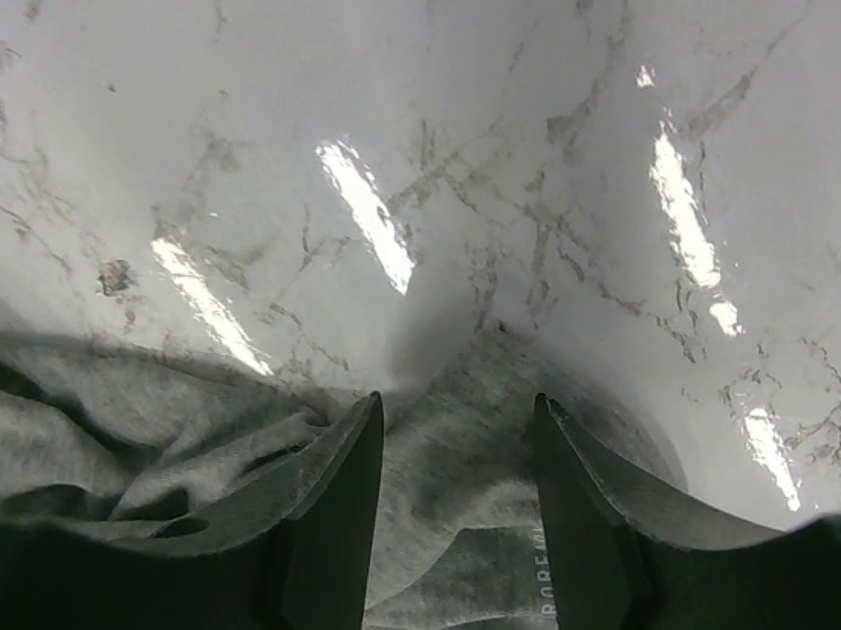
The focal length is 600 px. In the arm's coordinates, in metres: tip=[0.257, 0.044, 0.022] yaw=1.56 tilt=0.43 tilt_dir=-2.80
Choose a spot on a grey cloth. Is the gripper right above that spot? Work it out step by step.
Grey cloth: pixel (112, 447)
Where the gripper would land: (462, 396)
Error right in the picture ≈ -0.105 m
Error up in the picture ≈ -0.025 m
Picture right, in the arm's axes = (cos(yaw), sin(yaw)) = (cos(1.56), sin(1.56)) = (0.011, 1.000)
Picture up, in the arm's axes = (-sin(yaw), cos(yaw)) = (-1.000, 0.011)
Move = error right × picture right + error up × picture up = -0.105 × (0.011, 1.000) + (-0.025) × (-1.000, 0.011) = (0.024, -0.105) m
Goal = tip + move = (0.257, 0.044) + (0.024, -0.105) = (0.281, -0.061) m
Length of the move = √(0.024² + (-0.105)²) = 0.108 m
Lined up (within 0.02 m)? 0.108 ≥ 0.02, so no
